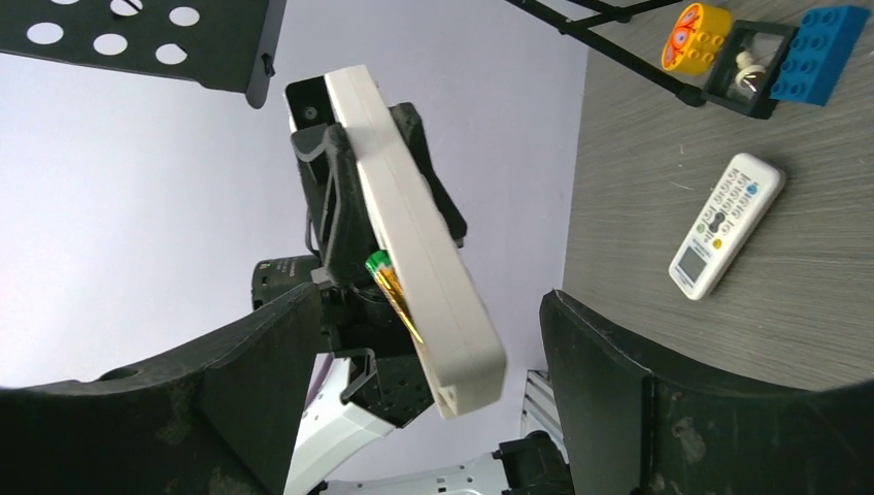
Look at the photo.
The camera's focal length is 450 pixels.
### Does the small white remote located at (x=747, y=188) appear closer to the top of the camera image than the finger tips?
yes

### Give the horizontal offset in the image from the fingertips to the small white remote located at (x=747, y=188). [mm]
252 mm to the right

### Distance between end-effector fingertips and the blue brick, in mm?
365 mm

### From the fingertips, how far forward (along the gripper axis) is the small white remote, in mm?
184 mm

